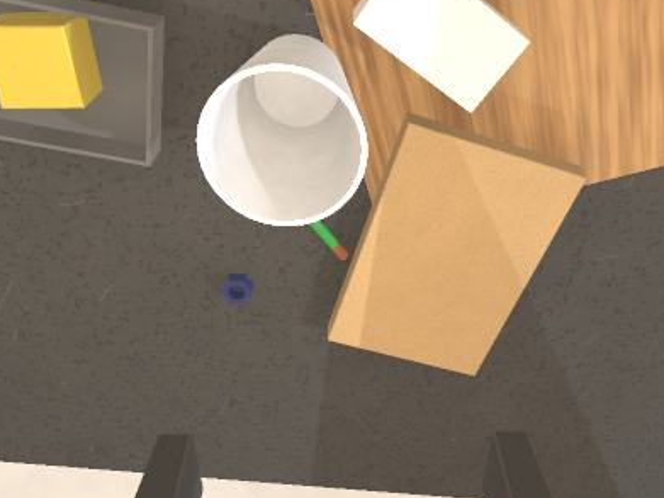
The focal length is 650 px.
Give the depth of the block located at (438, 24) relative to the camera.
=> 35.5 centimetres
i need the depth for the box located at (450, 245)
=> 43.7 centimetres
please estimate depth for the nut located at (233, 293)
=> 48.2 centimetres
